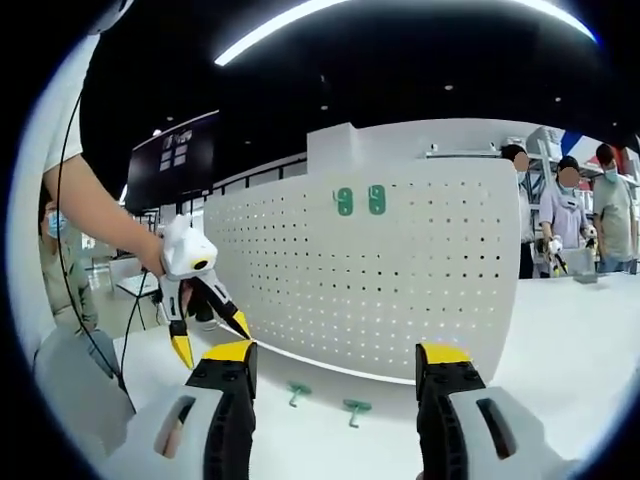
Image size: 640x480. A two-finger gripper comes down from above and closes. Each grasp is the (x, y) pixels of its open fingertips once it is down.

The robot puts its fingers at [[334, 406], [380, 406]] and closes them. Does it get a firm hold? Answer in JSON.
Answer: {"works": true}

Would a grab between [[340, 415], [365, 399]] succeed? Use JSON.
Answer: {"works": true}

